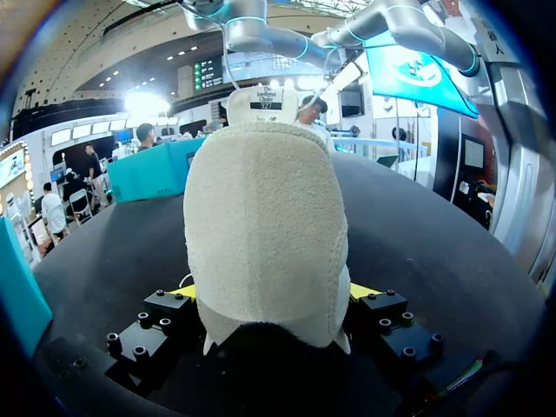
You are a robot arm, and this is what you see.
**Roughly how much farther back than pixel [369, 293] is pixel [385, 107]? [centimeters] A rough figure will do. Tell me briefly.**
About 323 centimetres.

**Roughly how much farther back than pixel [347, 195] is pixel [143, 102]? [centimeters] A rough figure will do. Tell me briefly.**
About 452 centimetres.

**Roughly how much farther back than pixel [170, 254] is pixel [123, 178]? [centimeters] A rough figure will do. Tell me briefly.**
About 21 centimetres.

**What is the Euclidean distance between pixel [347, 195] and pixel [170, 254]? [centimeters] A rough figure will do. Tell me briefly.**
Roughly 31 centimetres in a straight line.

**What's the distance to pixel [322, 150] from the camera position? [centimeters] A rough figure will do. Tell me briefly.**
Somewhere near 6 centimetres.

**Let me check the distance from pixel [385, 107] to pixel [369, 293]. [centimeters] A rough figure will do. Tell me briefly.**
About 487 centimetres.

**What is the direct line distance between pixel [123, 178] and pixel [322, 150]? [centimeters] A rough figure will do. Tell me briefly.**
60 centimetres

